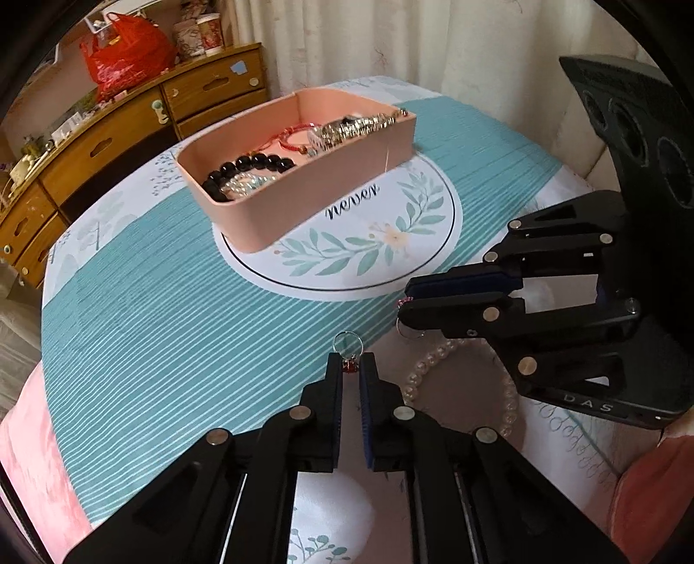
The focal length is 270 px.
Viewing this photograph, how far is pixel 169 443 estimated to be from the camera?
110 mm

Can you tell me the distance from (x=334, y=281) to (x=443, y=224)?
94 millimetres

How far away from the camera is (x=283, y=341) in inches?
5.62

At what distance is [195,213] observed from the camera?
0.643 feet

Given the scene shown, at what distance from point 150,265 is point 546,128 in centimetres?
52.9

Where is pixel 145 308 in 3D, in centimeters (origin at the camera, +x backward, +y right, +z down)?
(-15.2, -14.2, 1.0)

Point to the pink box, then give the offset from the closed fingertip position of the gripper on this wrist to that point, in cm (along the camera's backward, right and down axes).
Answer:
(304, 204), offset (-4.3, -2.8, -9.6)

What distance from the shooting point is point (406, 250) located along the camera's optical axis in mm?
173

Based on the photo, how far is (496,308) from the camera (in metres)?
0.096

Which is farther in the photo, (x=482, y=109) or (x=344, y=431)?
(x=482, y=109)

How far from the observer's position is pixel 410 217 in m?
0.188

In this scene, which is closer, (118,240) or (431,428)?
(431,428)

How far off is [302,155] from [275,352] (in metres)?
0.187

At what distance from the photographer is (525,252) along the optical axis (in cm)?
10.3

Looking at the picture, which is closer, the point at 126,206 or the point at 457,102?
the point at 126,206

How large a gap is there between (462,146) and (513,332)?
0.844 feet

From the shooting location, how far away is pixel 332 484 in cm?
10.6

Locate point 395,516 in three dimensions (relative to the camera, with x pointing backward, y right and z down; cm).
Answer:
(-9.6, 2.4, 10.9)

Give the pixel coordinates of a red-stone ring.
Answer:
[348, 347]

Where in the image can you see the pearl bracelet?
[434, 360]
